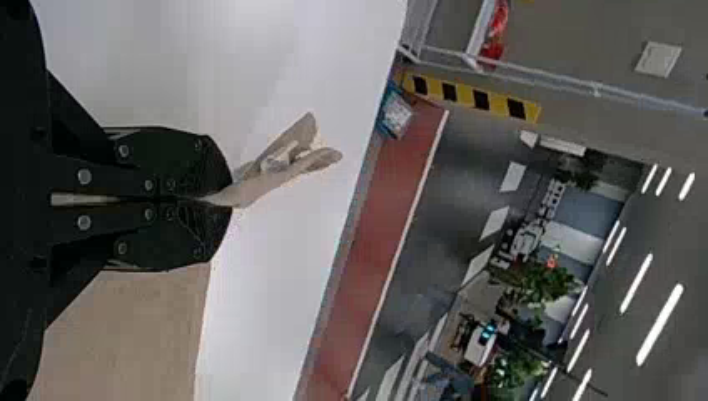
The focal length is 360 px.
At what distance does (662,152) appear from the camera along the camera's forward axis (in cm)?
161.1

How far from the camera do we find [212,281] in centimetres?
39.9

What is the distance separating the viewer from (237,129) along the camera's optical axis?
1.165 feet

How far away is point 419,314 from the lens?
4793 millimetres

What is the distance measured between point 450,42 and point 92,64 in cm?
204.3

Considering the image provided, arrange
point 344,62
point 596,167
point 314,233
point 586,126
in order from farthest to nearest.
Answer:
point 596,167 > point 586,126 > point 314,233 > point 344,62

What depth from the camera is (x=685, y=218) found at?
5805 mm

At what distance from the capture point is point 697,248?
489.9 cm

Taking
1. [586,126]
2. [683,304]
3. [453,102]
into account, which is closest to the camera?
[586,126]

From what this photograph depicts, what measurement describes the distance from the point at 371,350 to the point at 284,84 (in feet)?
12.193

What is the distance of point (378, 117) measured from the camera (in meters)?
2.043

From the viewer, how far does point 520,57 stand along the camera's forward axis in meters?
1.822

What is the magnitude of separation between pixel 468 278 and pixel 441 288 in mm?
1703

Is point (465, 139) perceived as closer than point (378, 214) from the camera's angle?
No

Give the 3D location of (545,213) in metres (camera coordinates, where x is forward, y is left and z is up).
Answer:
(12.658, -6.717, -0.491)

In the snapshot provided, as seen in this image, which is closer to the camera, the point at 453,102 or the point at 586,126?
the point at 586,126

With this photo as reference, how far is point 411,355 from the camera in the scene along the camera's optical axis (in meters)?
5.242

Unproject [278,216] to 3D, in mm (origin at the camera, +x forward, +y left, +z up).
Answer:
(450, 95, -21)

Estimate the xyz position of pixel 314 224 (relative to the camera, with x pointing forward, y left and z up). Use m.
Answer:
(0.520, 0.057, -0.037)

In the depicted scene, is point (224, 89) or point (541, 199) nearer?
point (224, 89)

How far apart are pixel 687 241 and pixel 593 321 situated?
4.255 m

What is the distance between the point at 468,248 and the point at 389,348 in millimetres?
2299

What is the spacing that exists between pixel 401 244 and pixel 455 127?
1202 mm
